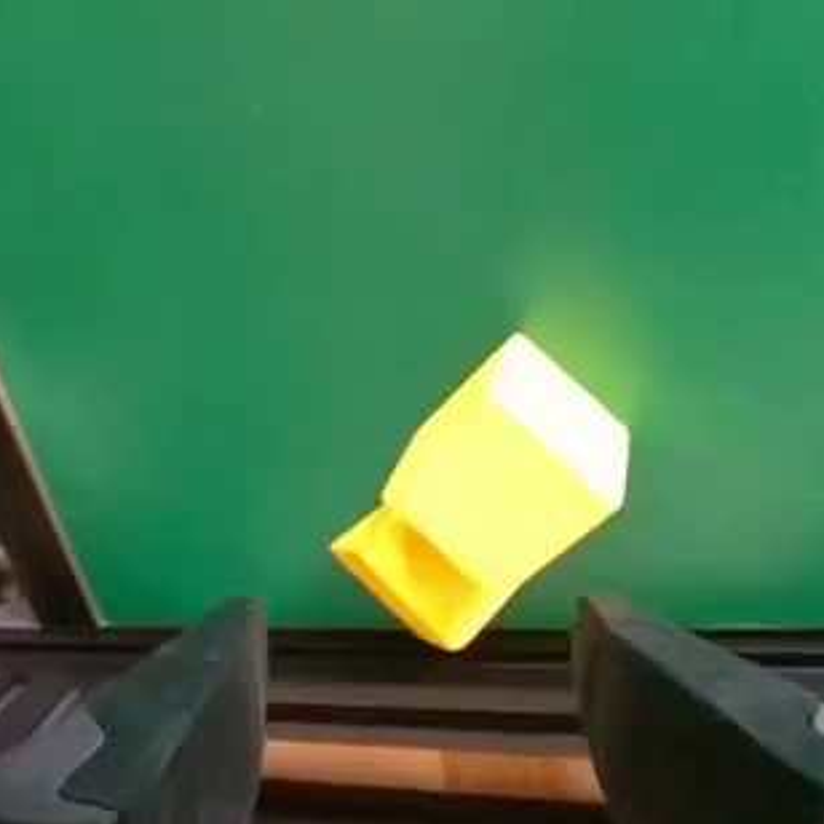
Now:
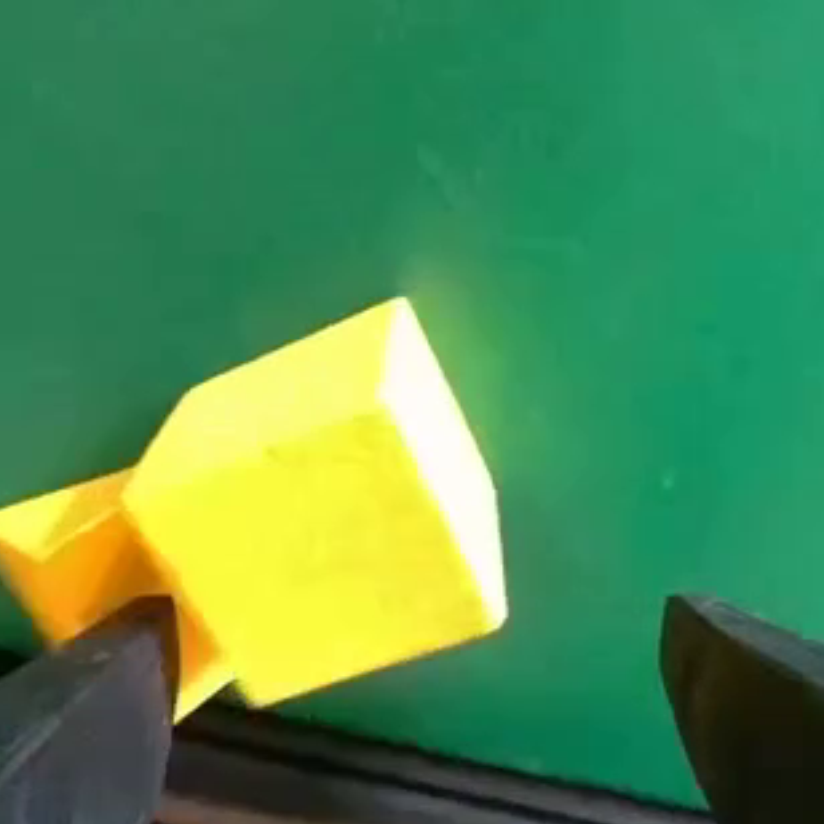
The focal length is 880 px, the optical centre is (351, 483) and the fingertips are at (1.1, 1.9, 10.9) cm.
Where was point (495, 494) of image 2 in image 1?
[628, 436]
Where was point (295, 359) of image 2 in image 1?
[468, 393]
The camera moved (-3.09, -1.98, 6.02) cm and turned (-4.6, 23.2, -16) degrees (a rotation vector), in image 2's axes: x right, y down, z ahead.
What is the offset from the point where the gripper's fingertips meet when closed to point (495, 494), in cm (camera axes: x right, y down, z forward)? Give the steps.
In image 1: (628, 436)
Lens distortion: small
Without the rotation = (628, 436) rotated by (4.6, -23.2, 16) degrees = (279, 395)
Shift in x = 279 − 495 = -216 px
Pixels from centre = 279 − 351 = -72 px
Depth = (focal length × move right − pixels from centre × move ahead) / shift = (880 × (-3.09) − (-72) × 6.02) / (-216) = (-2719.2 − (-433.44)) / (-216) = -2285.76 / (-216) = 10.6 cm
Right of the camera = (x − centre x) × depth / focal length = (495 − 351) × 10.6 / 880 = 1.7 cm
Down from the camera = (y − centre y) × depth / focal length = (494 − 483) × 10.6 / 880 = 0.1 cm
Offset = (right, down, depth) − fingertips = (1.7, 0.1, 10.6) − (1.1, 1.9, 10.9) = (0.6, -1.8, -0.3) cm
Between the fingers? maybe
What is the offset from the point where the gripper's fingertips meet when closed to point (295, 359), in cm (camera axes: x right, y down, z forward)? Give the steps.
In image 1: (468, 393)
Lens distortion: small
Without the rotation = (468, 393) rotated by (4.6, -23.2, 16) degrees = (141, 304)
Shift in x = 141 − 295 = -154 px
Pixels from centre = 141 − 351 = -210 px
Depth = (focal length × move right − pixels from centre × move ahead) / shift = (880 × (-3.09) − (-210) × 6.02) / (-154) = (-2719.2 − (-1264.2)) / (-154) = -1455 / (-154) = 9.4 cm
Right of the camera = (x − centre x) × depth / focal length = (295 − 351) × 9.4 / 880 = -0.6 cm
Down from the camera = (y − centre y) × depth / focal length = (359 − 483) × 9.4 / 880 = -1.3 cm
Offset = (right, down, depth) − fingertips = (-0.6, -1.3, 9.4) − (1.1, 1.9, 10.9) = (-1.7, -3.2, -1.5) cm
Between the fingers? no
